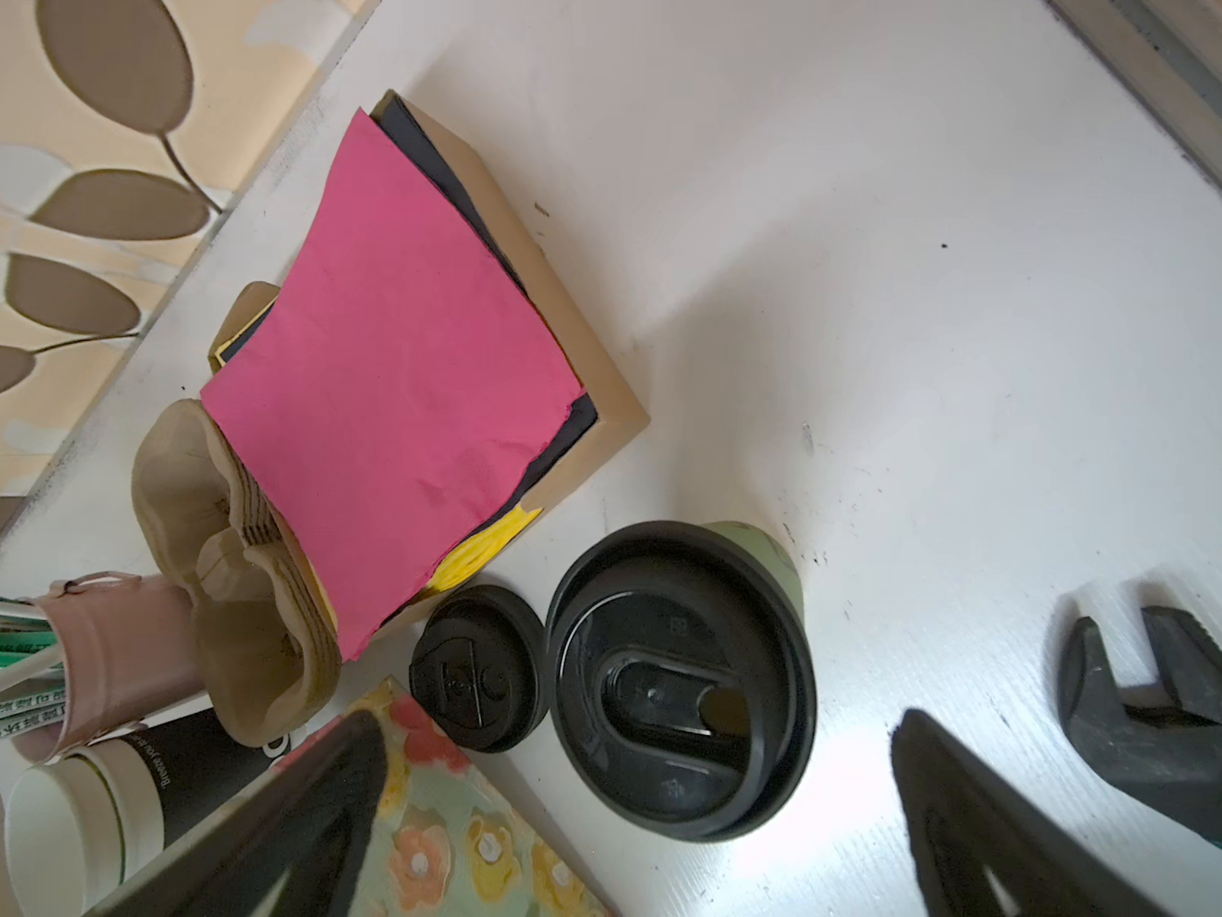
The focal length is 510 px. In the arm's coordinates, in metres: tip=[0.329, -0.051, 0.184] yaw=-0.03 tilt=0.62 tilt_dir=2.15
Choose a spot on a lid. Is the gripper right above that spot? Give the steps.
Lid: at (679, 654)
Going straight down, the gripper lands at: (704, 645)
Gap right in the image ≈ -0.008 m
Gap up in the image ≈ -0.003 m
Image right, in the arm's axes = (cos(yaw), sin(yaw)) = (cos(-0.03), sin(-0.03)) = (1.000, -0.030)
Image up, in the arm's axes = (-sin(yaw), cos(yaw)) = (0.030, 1.000)
Move = gap right × image right + gap up × image up = -0.008 × (1.000, -0.030) + (-0.003) × (0.030, 1.000) = (-0.008, -0.003) m
Target = tip + move = (0.329, -0.051) + (-0.008, -0.003) = (0.321, -0.054) m
Distance to move = √((-0.008)² + (-0.003)²) = 0.009 m
Lined up (within 0.02 m)? 0.009 < 0.02, so yes
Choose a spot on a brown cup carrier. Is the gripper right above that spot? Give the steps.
Brown cup carrier: at (257, 609)
Going straight down, the gripper lands at: (704, 645)
Gap right in the image ≈ -0.339 m
Gap up in the image ≈ -0.047 m, ignoring height (the point only appears above the landing spot because of the viewpoint)
Image right, in the arm's axes = (cos(yaw), sin(yaw)) = (cos(-0.03), sin(-0.03)) = (1.000, -0.030)
Image up, in the arm's axes = (-sin(yaw), cos(yaw)) = (0.030, 1.000)
Move = gap right × image right + gap up × image up = -0.339 × (1.000, -0.030) + (-0.047) × (0.030, 1.000) = (-0.340, -0.037) m
Target = tip + move = (0.329, -0.051) + (-0.340, -0.037) = (-0.011, -0.088) m
Distance to move = √((-0.340)² + (-0.037)²) = 0.342 m
Lined up (within 0.02 m)? 0.342 ≥ 0.02, so no
